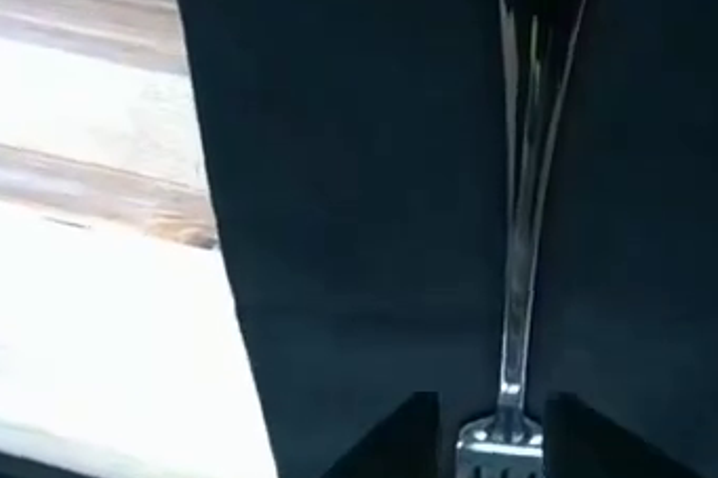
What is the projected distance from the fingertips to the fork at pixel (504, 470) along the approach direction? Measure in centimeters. 4.3 centimeters
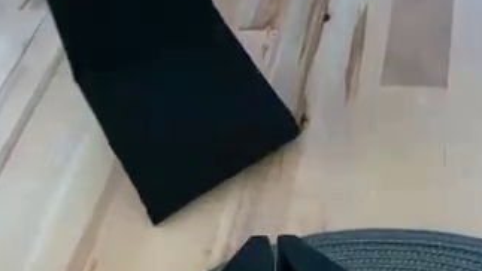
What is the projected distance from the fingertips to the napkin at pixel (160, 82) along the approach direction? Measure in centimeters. 29.8 centimeters
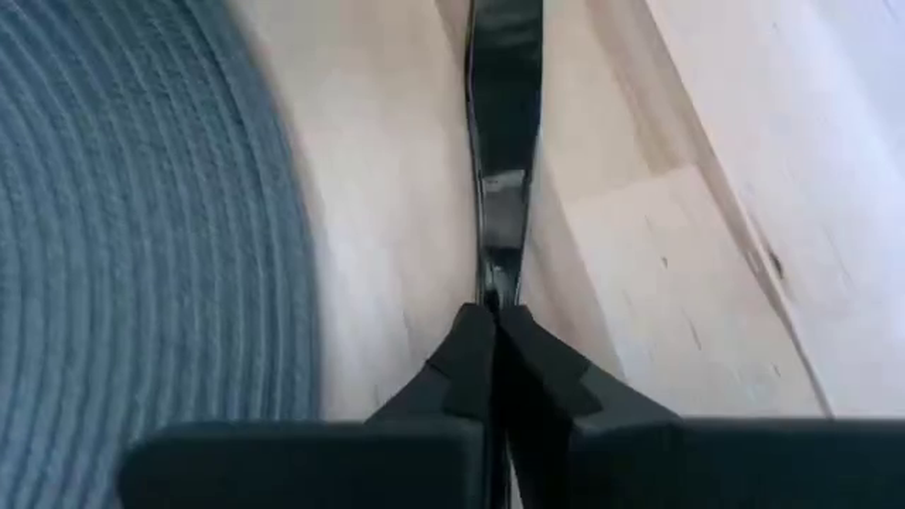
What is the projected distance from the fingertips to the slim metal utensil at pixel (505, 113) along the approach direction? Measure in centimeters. 2.2 centimeters
